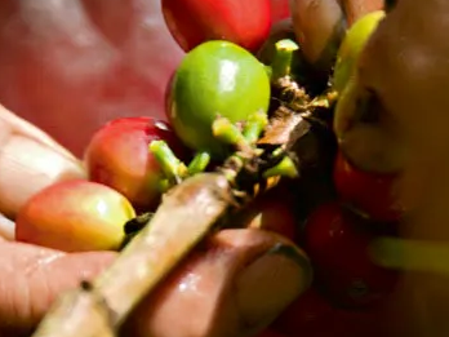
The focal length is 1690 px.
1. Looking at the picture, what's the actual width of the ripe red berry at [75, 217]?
1.1 centimetres
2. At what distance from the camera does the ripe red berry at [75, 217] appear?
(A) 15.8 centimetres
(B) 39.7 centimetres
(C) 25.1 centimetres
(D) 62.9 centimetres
C
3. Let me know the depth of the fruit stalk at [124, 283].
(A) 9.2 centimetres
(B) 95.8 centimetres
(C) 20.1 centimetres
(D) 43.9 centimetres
C
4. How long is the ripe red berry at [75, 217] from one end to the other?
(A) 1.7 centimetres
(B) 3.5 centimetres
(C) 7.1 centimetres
A
